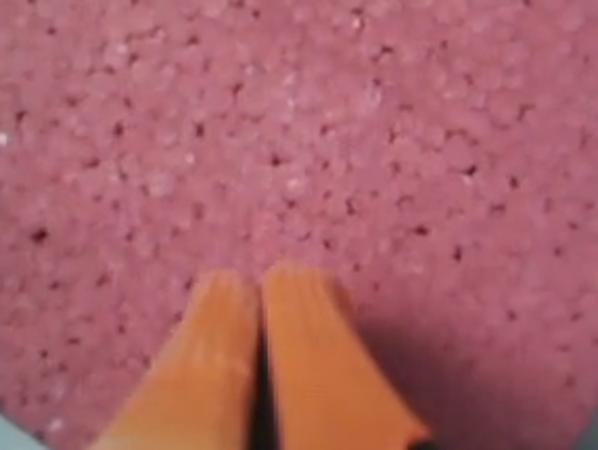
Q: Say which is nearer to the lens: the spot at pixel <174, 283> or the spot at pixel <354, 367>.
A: the spot at pixel <354, 367>
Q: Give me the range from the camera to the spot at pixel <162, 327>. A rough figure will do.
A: around 149 mm
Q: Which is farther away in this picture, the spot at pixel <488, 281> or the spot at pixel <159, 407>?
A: the spot at pixel <488, 281>
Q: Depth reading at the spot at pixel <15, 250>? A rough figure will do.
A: around 150 mm
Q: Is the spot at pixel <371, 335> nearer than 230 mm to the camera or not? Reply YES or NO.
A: YES
